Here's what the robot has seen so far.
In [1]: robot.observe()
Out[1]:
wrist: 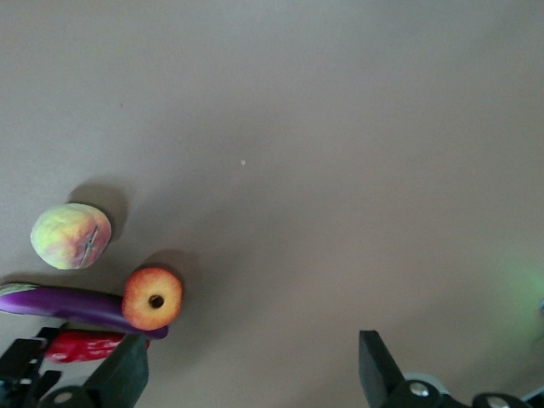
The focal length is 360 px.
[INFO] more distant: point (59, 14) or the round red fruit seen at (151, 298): round red fruit seen at (151, 298)
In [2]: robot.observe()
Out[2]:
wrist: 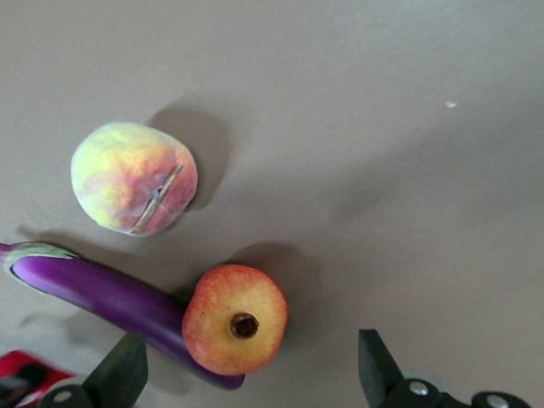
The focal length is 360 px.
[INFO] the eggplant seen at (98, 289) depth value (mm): 284
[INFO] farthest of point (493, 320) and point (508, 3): point (493, 320)
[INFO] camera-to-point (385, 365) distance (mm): 118
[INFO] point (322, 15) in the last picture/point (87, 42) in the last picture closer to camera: point (322, 15) in the last picture
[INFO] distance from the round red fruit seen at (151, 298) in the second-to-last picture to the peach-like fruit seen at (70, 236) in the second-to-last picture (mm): 113
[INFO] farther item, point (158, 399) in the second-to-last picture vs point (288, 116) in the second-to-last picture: point (158, 399) in the second-to-last picture
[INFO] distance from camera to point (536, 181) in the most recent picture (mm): 233
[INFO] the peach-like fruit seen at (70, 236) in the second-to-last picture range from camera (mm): 379
